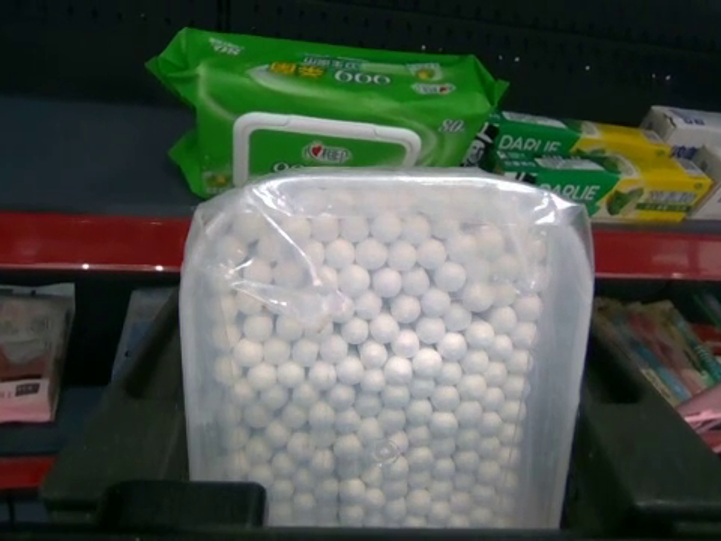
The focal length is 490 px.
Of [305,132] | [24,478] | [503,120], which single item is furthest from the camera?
[24,478]

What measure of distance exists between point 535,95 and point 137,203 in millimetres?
535

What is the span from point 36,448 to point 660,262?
0.726 m

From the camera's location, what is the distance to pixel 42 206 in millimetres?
317

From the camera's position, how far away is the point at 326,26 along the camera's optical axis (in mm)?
545

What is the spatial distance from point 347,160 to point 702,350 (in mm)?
889

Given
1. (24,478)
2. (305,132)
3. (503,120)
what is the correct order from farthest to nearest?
(24,478) > (503,120) > (305,132)

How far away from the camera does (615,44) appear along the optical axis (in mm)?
638

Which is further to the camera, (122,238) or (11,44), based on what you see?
(11,44)

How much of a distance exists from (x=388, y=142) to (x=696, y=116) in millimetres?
351

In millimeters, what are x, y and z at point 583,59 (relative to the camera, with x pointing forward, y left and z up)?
(642, -279, 265)

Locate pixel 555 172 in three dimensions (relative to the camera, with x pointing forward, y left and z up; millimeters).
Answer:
(399, -152, 77)

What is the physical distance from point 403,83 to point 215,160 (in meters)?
0.128

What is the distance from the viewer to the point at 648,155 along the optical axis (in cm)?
44.3

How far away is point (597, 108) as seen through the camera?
2.289 feet

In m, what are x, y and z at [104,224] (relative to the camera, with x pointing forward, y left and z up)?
(0.325, 0.174, 0.031)

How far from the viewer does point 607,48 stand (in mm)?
639

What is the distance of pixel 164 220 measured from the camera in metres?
0.335

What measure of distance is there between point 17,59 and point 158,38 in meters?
0.138

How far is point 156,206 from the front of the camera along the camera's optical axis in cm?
33.7

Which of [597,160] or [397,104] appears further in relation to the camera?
[597,160]

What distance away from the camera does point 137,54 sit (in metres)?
0.477

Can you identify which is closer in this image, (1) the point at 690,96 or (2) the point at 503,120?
(2) the point at 503,120
